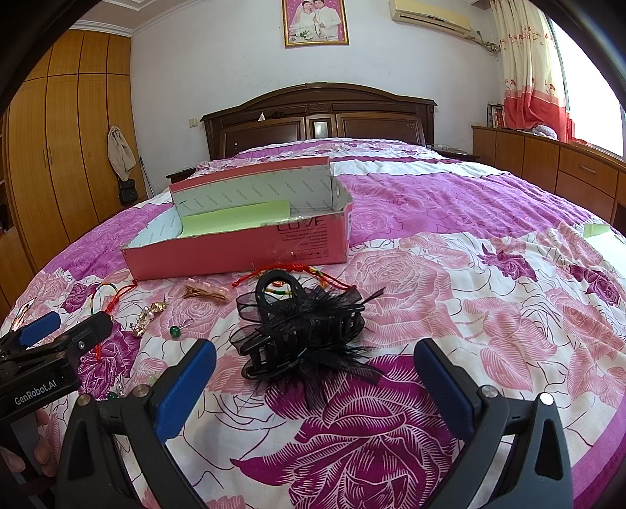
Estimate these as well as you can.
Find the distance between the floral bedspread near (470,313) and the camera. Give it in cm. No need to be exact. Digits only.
15
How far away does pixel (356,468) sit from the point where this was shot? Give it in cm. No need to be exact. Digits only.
8
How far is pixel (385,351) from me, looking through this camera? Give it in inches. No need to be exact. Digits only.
5
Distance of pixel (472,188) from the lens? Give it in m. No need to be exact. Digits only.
0.44
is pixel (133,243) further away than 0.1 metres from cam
yep
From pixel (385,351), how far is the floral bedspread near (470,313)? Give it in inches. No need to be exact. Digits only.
3
